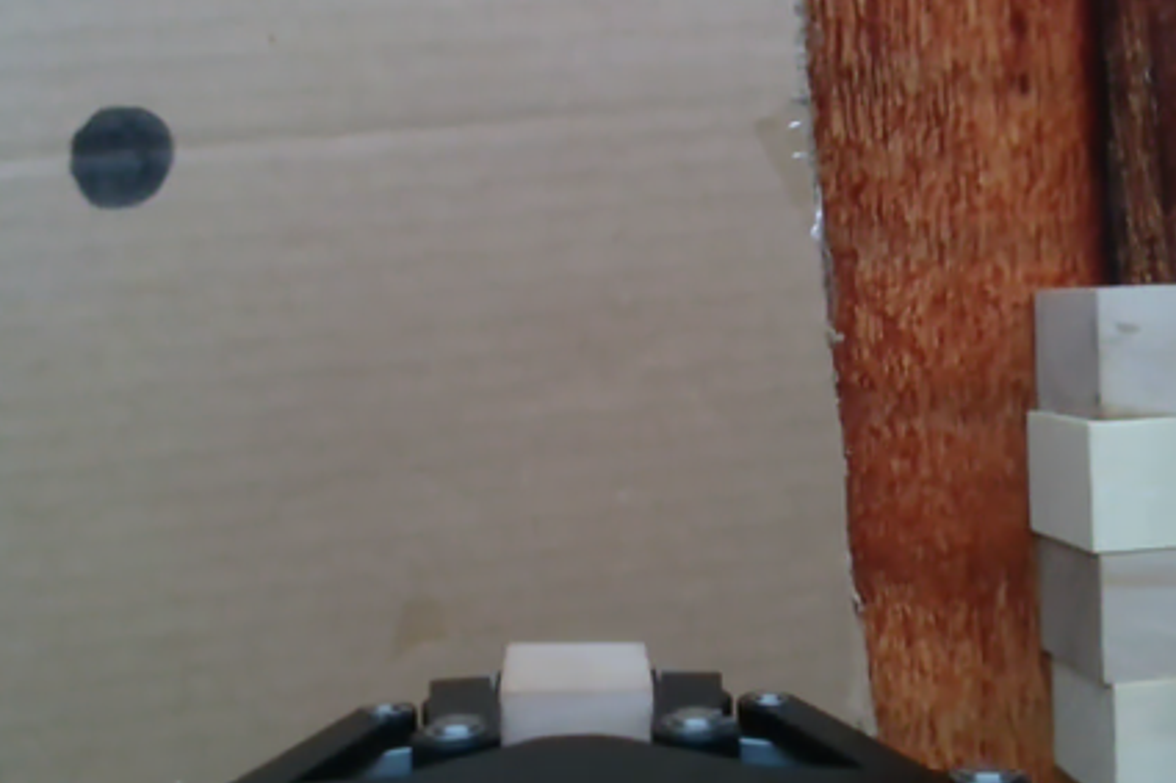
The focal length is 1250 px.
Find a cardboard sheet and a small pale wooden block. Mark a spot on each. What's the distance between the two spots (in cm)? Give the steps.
Cardboard sheet: pixel (175, 460), depth: about 27.6 cm
Small pale wooden block: pixel (1122, 474), depth: about 28.2 cm
Offset in the image plane: about 21.1 cm
Depth offset = 28.2 - 27.6 = 0.6 cm
Distance = sqrt(offset in the image plane^2 + depth offset^2) = sqrt(21.1^2 + 0.6^2) = 21.1 cm
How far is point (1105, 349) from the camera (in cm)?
28.0
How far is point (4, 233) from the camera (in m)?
0.270
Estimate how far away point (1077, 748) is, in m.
0.302
